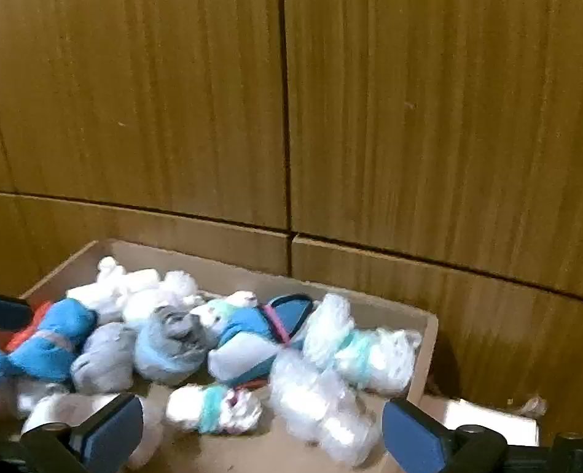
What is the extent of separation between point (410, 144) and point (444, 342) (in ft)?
0.492

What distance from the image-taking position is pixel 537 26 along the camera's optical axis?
0.676 feet

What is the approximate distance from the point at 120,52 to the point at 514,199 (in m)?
0.298

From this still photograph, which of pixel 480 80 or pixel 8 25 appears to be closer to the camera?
pixel 480 80

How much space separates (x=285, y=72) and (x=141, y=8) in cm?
12.2

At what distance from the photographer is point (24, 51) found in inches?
13.98

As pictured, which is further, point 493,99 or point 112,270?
point 112,270

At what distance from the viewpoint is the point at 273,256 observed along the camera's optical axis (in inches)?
13.95

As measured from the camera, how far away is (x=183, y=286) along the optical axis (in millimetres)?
358

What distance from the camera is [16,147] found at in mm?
419

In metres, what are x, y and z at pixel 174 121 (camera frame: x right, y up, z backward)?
(-0.086, 0.088, -0.332)

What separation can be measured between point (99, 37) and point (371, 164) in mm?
233

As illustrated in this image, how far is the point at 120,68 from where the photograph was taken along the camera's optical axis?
327 mm

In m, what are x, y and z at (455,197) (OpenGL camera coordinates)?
(0.102, 0.026, -0.274)

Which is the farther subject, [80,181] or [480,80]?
[80,181]

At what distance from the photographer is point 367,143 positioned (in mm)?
283

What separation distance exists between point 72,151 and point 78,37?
4.34 inches

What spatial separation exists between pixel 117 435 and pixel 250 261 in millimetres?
271

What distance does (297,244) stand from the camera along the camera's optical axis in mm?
338

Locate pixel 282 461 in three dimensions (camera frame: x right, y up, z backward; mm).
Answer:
(-4, -135, -253)

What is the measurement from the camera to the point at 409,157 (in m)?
0.276
